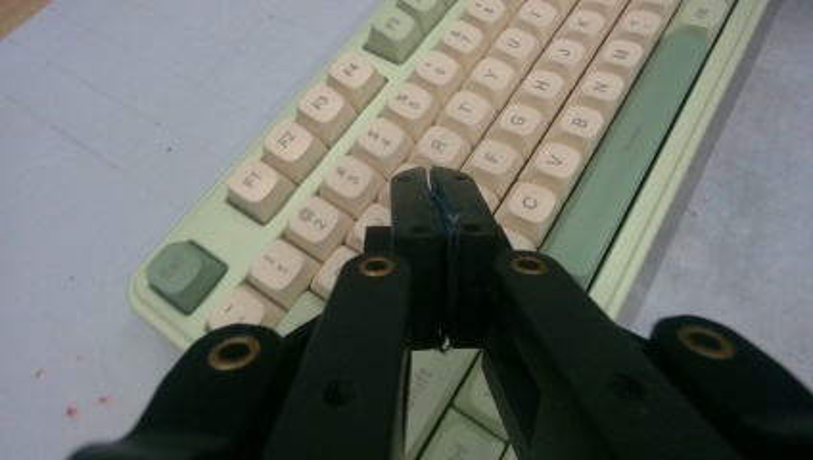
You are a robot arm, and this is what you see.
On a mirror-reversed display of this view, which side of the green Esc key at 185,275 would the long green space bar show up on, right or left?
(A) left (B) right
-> (A)
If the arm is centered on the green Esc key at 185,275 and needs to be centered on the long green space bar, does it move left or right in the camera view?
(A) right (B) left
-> (A)
